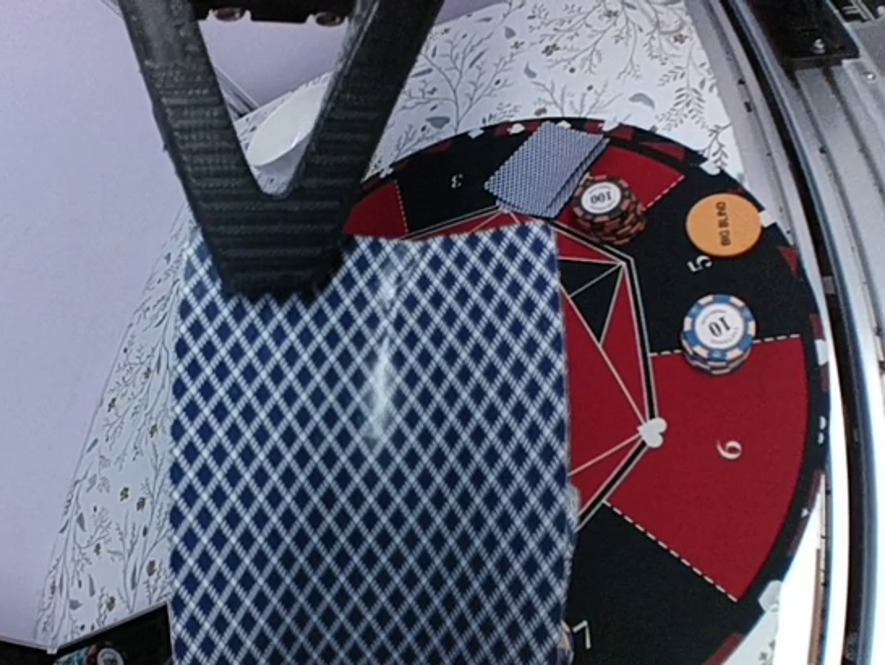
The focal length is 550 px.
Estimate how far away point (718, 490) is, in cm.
23.0
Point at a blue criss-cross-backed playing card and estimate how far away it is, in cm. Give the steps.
Position in the image: (375, 531)
Endpoints: (175, 499), (566, 499)
Span in the image = 566 − 175 = 391 px
Real span ≈ 5.3 cm
Distance from the camera = focal length × real span / span in the image = 550 × 5.3 / 391 = 7.5 cm
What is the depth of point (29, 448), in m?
0.583
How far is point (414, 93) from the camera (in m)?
0.540
